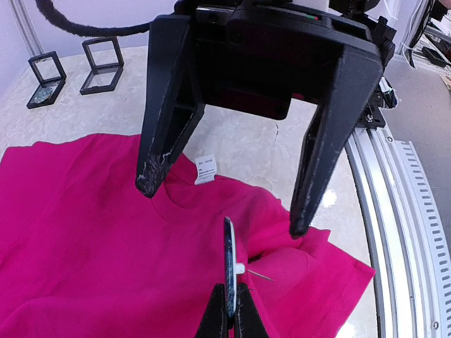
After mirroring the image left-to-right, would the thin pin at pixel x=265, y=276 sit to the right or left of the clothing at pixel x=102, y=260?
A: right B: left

B

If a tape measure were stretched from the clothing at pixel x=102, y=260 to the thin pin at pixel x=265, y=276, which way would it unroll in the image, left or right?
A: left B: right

B

